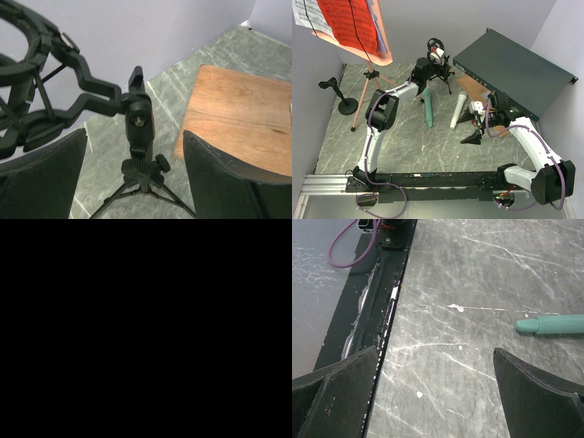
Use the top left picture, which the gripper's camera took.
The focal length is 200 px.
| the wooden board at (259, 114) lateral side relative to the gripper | Right. |
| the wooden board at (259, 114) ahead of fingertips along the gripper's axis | 128 millimeters. |
